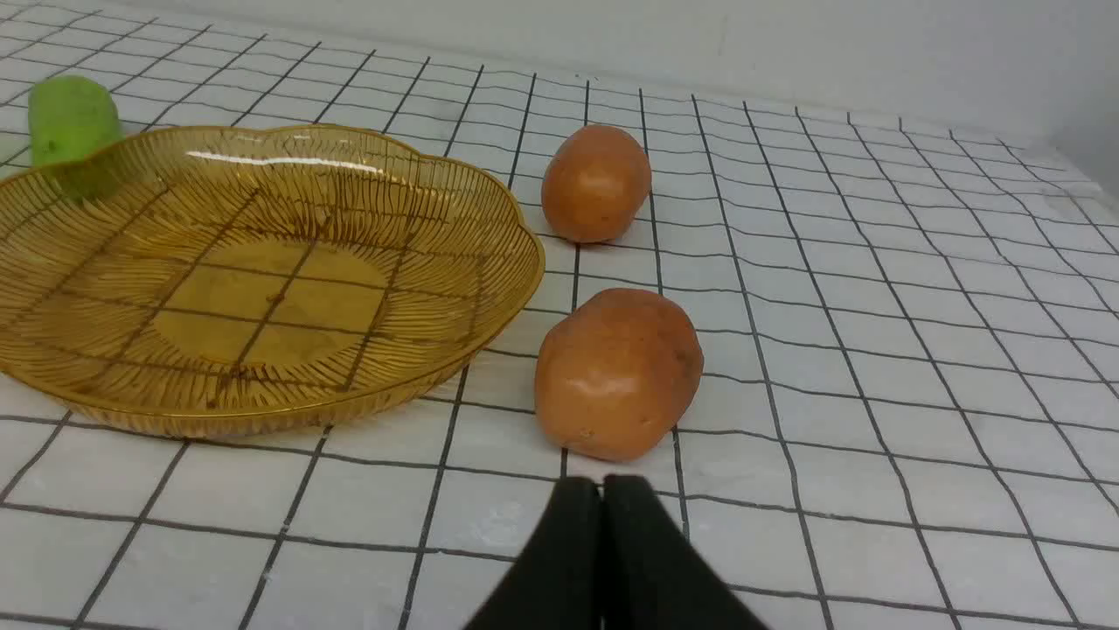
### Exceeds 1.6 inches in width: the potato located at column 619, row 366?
yes

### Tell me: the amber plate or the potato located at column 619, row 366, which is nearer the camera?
the potato

